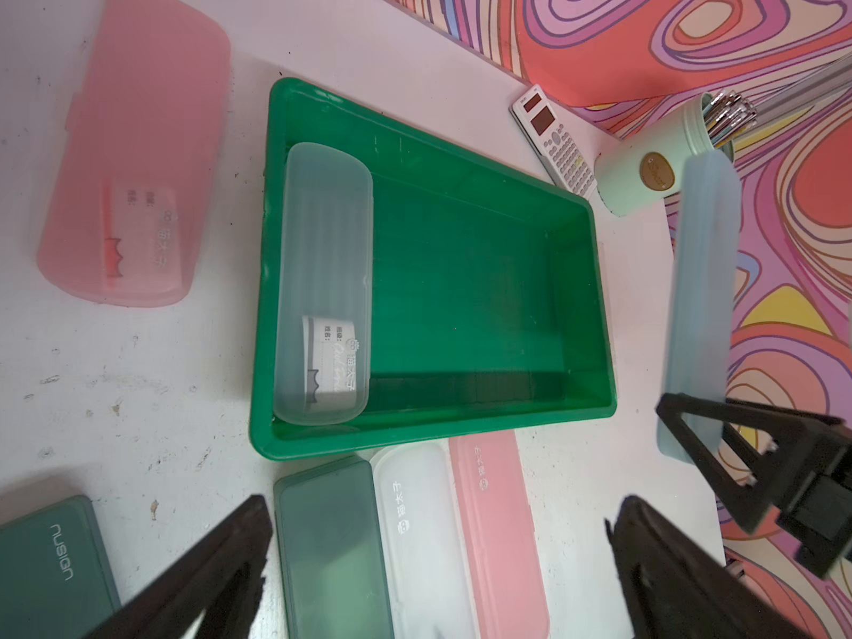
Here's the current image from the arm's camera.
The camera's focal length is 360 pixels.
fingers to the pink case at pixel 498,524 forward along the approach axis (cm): 15.8
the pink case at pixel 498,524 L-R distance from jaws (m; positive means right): 0.055
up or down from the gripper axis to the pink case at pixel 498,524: down
